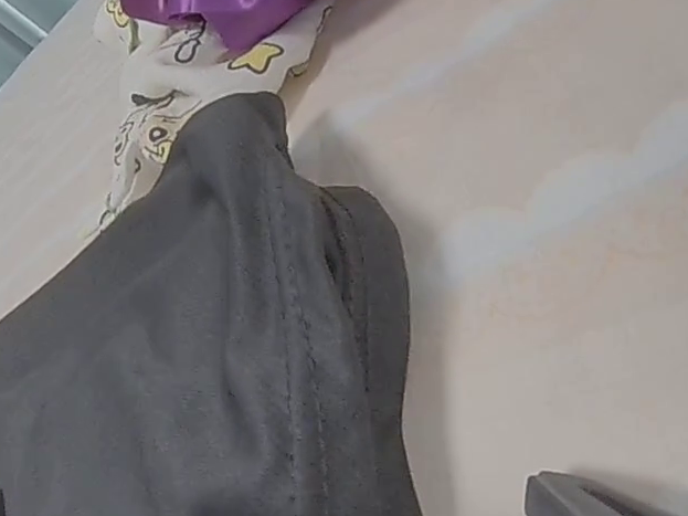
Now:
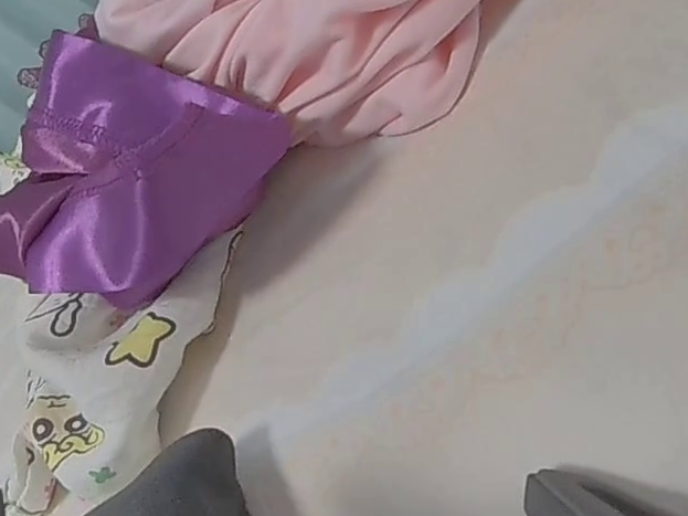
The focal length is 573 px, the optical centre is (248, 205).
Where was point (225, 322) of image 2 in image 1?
[317, 63]
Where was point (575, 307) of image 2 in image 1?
[588, 9]
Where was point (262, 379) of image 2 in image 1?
[348, 85]
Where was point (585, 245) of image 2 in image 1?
out of view
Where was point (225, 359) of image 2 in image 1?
[316, 84]
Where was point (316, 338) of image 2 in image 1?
[397, 55]
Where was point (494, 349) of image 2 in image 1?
[531, 37]
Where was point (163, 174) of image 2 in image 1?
out of view
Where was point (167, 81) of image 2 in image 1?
out of view
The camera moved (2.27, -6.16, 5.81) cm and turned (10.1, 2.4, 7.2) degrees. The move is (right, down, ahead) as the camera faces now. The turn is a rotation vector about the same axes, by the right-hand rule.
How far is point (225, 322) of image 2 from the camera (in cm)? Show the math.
Match in image 1: (317, 63)
Lens distortion: small
With the camera's turn undone = (317, 63) rotated by (-10.1, -2.4, -7.2) degrees = (280, 161)
Shift in y = 161 - 322 = -161 px
Pixels from centre = 161 - 205 = -44 px
Depth = (focal length * move down - pixels from centre * move ahead) / shift = (573 * (-6.16) - (-44) * 5.81) / (-161) = (-3529.68 - (-255.64)) / (-161) = -3274.04 / (-161) = 20.3 cm
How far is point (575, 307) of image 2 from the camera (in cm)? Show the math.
Match in image 1: (588, 9)
Lens distortion: too large to triangulate
Depth ~ 10.2 cm
